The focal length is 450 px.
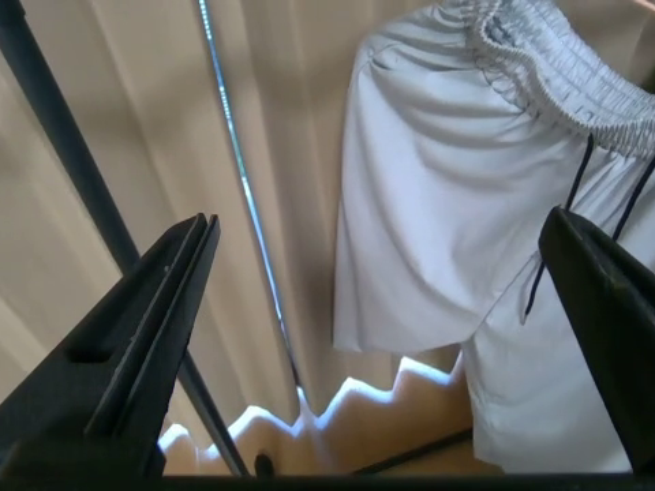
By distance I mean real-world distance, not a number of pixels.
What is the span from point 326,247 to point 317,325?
20.0 cm

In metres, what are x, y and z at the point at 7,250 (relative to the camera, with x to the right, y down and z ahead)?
(-0.444, 0.007, 0.628)

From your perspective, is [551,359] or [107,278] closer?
[551,359]

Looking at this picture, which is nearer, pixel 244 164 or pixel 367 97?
pixel 367 97

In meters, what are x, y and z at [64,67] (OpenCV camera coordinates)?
(-0.276, -0.187, 0.473)

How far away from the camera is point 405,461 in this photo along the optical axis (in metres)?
1.03

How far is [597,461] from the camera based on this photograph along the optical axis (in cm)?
57.6

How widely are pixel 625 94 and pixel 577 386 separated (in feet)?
1.19

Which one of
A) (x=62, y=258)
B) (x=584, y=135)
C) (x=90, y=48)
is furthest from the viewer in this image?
(x=62, y=258)

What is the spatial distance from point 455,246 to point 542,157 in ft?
0.44

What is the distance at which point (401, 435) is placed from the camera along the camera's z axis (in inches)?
42.27

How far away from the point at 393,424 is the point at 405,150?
861mm

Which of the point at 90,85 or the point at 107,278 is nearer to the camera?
the point at 90,85

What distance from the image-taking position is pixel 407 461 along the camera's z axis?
102.8cm

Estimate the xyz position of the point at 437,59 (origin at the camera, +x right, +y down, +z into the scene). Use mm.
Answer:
(86, -146, 343)

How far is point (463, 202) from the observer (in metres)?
0.44

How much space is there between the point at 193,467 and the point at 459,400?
67.5 cm

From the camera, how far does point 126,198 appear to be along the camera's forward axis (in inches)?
23.59

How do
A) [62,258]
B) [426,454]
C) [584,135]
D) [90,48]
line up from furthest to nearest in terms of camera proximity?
[426,454] > [62,258] > [90,48] > [584,135]

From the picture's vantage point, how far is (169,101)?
512 millimetres

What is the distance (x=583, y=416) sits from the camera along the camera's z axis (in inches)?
21.79

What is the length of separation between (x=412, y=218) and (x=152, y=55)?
1.067 ft

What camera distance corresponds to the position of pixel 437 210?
0.45 m
